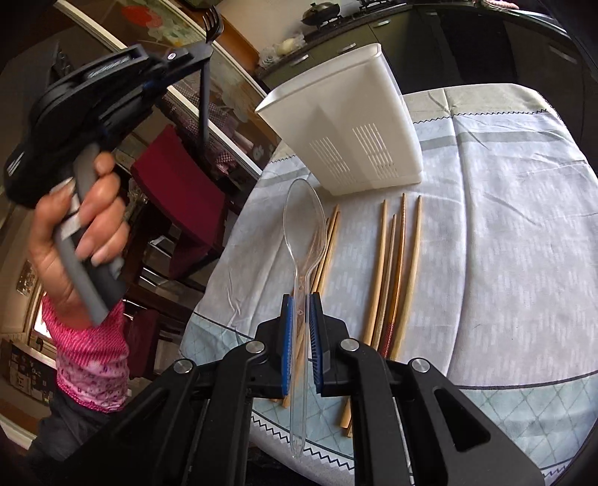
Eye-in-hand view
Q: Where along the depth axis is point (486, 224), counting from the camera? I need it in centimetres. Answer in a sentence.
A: Measured from the camera, point (486, 224) is 16.8 cm away.
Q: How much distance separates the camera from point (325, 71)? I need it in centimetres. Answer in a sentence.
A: Point (325, 71) has a depth from the camera of 17.1 cm.
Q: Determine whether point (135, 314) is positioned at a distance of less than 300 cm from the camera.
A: Yes
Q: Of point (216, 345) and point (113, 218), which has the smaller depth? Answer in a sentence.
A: When point (216, 345) and point (113, 218) are compared by distance to the camera, the closer is point (113, 218).
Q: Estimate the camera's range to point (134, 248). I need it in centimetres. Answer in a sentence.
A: The depth of point (134, 248) is 120.1 cm.
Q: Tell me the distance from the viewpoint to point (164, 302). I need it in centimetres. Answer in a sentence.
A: The range from the camera to point (164, 302) is 134.4 cm.
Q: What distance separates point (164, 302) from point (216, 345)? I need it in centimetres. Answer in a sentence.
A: Between point (164, 302) and point (216, 345), the distance is 131.7 cm.
